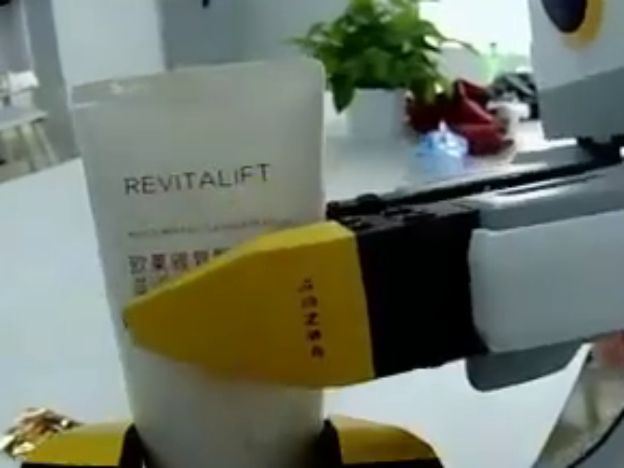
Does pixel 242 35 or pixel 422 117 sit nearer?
pixel 422 117

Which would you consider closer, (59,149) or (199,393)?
(199,393)

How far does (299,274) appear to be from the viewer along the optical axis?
0.076 m

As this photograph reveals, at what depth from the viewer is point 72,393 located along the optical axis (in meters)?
0.365

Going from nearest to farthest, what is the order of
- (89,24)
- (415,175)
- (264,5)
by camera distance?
(415,175) → (89,24) → (264,5)

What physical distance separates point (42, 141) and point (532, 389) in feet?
11.449

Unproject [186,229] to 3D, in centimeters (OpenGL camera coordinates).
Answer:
(-2.3, 0.1, -8.1)

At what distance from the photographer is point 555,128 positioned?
0.435 ft

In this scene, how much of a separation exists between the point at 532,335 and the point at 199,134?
0.069 m

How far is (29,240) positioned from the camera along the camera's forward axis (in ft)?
2.175

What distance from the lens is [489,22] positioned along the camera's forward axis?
1.949 meters

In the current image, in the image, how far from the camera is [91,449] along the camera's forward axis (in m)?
0.083

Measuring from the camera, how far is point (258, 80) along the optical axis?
0.080m

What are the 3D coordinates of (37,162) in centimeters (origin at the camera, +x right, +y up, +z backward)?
(-207.1, 55.5, -300.5)

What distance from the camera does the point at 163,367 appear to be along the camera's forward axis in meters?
0.087

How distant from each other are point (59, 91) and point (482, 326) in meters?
2.981

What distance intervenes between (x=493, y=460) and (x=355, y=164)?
68.1cm

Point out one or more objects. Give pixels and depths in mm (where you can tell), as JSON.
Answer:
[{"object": "potted plant", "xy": [376, 46], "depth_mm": 927}, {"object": "gold packet", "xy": [33, 432]}, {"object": "white REVITALIFT tube", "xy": [199, 184], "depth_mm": 80}]
